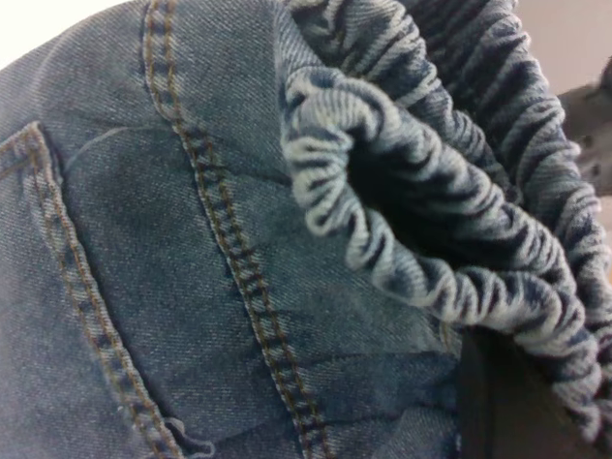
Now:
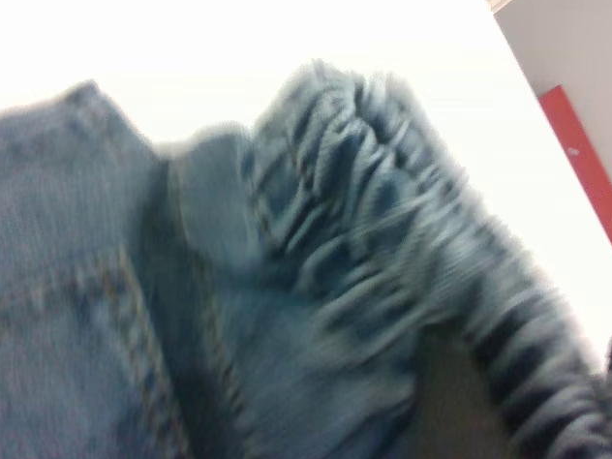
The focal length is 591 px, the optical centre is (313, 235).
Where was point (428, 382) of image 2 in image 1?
on the gripper
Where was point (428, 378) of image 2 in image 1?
on the gripper
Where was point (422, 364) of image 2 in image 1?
on the gripper
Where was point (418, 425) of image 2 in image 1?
on the gripper
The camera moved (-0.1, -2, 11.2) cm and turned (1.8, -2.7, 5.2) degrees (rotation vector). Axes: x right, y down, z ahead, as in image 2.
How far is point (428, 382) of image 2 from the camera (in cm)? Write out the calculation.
In image 1: it moves with the camera, so can't triangulate
Depth by eye ≈ 10.1 cm
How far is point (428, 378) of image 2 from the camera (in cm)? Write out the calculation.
In image 1: it moves with the camera, so can't triangulate
Depth by eye ≈ 10.2 cm
